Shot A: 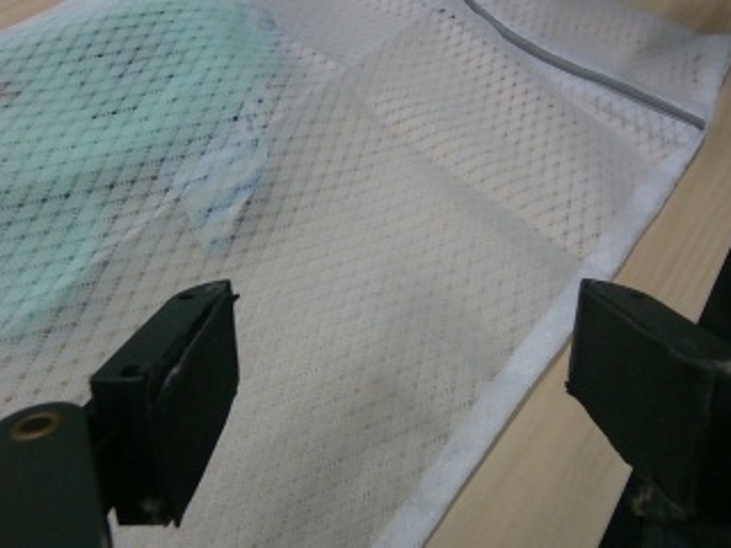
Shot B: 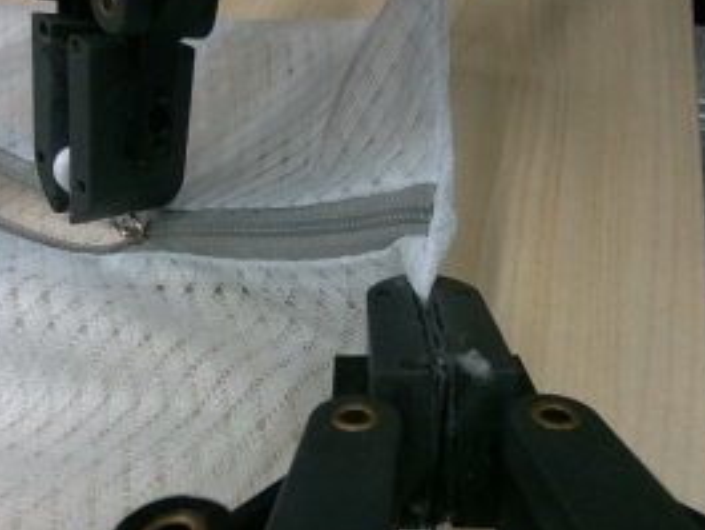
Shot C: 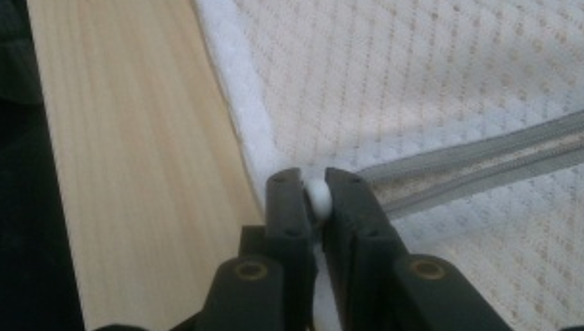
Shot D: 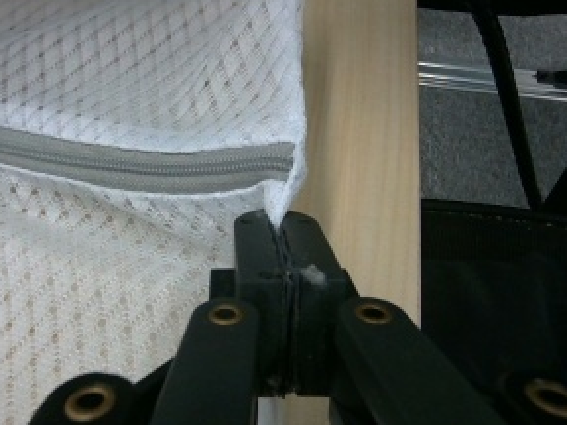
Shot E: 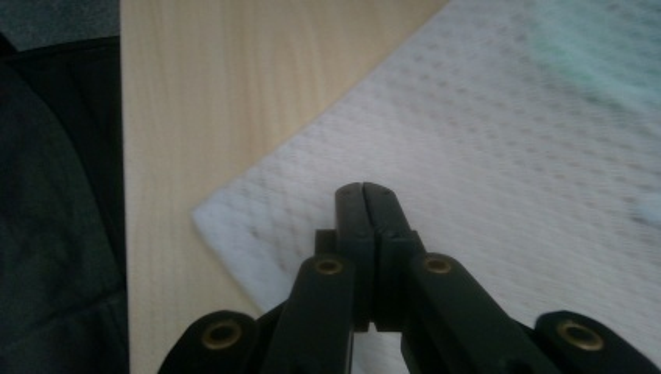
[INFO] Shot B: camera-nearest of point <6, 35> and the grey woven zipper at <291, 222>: grey woven zipper at <291, 222>
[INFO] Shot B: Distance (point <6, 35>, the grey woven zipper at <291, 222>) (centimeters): 13
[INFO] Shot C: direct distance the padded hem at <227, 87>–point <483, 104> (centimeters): 8
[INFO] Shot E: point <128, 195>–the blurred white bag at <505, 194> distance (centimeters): 14
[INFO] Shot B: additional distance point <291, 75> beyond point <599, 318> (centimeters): 4
